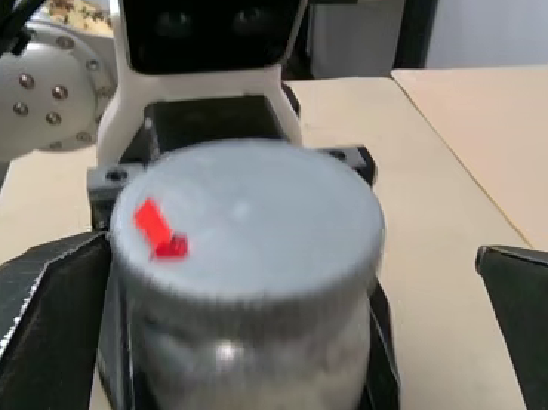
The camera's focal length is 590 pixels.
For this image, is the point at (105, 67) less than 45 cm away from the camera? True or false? true
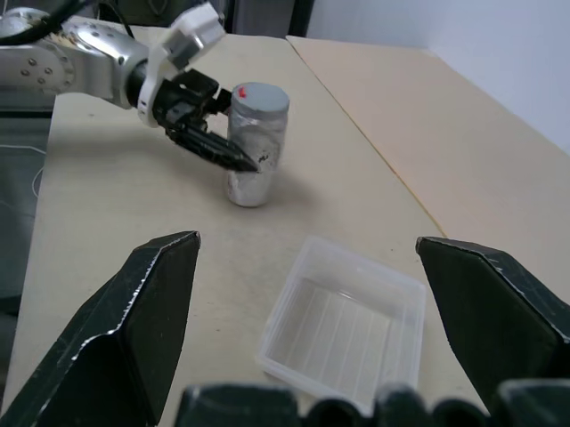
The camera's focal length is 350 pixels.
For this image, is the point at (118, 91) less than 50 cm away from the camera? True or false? true
